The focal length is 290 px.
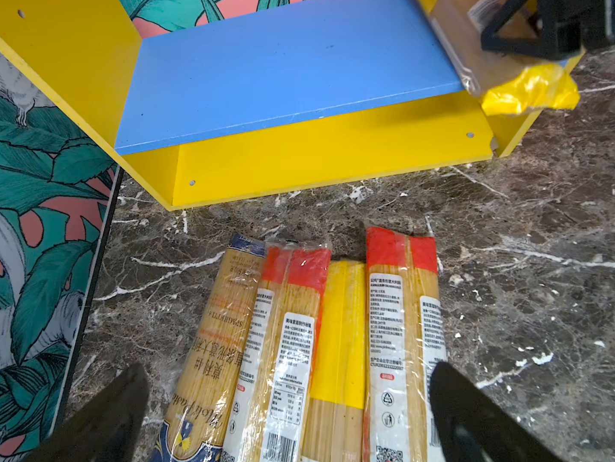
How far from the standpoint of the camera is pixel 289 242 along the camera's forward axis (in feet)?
1.206

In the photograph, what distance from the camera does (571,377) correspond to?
1.028ft

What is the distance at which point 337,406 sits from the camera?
294 mm

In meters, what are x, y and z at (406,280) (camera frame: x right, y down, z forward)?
(0.107, 0.050, 0.330)

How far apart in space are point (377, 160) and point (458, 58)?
16.6 centimetres

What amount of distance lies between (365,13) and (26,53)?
36.3cm

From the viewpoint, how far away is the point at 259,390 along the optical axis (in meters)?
0.296

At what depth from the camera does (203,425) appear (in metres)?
0.298

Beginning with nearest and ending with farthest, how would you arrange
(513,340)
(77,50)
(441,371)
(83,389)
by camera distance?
(441,371), (77,50), (513,340), (83,389)

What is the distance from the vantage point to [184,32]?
0.395 metres

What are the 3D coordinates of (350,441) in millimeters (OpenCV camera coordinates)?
(39, 180, 280)

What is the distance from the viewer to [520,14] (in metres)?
0.248

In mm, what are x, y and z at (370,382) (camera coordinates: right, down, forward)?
(60, 137, 297)

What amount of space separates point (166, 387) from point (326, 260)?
0.240m

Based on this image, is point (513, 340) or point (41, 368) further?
point (41, 368)

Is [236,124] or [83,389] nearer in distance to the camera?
[236,124]

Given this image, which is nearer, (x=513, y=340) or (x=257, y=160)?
(x=513, y=340)

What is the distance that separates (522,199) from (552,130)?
125mm

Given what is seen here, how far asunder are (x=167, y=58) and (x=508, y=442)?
1.543 feet

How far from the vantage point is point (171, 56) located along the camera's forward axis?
0.376 m

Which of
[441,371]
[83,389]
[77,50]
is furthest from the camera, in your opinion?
[83,389]

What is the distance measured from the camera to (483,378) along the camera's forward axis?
321 mm

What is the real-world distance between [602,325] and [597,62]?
0.392 m
